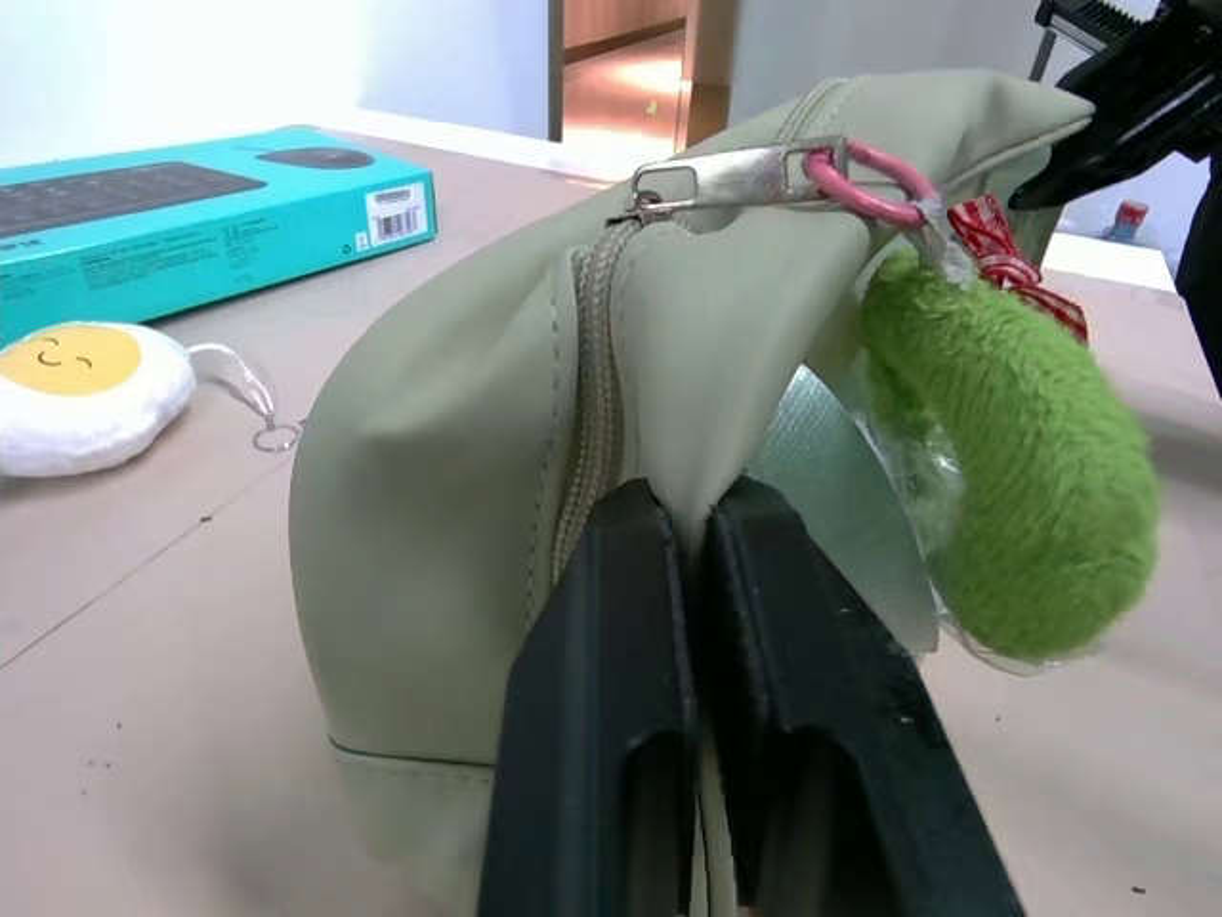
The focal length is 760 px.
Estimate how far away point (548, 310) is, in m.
0.103
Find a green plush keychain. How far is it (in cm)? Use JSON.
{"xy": [982, 386], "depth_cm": 9.6}
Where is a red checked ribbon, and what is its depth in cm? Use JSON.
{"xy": [982, 228], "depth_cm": 12.8}
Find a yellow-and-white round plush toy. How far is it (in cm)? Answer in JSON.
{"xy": [90, 390], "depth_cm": 27.5}
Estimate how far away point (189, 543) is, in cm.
26.6
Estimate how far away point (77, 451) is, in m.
0.269
